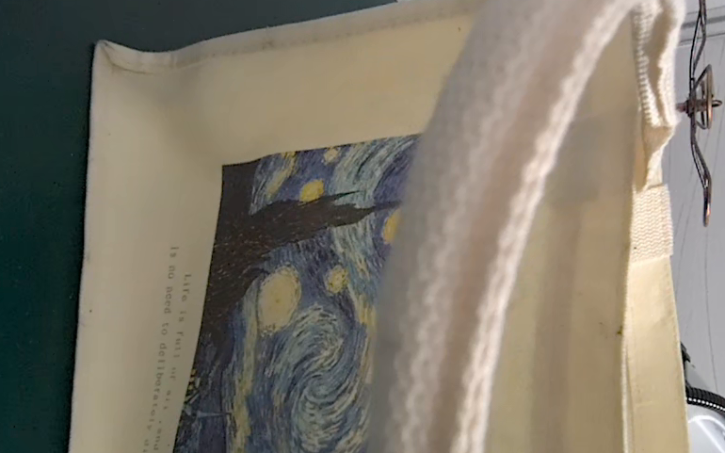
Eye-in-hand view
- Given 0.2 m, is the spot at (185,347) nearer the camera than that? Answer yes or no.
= No
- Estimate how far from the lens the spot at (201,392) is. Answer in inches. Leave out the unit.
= 11.5
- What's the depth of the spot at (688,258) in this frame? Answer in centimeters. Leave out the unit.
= 82.1
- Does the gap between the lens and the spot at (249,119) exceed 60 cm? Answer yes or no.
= No
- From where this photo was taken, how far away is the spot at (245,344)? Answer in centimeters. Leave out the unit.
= 28.1
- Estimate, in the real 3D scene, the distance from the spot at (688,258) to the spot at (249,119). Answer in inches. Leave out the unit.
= 28.5
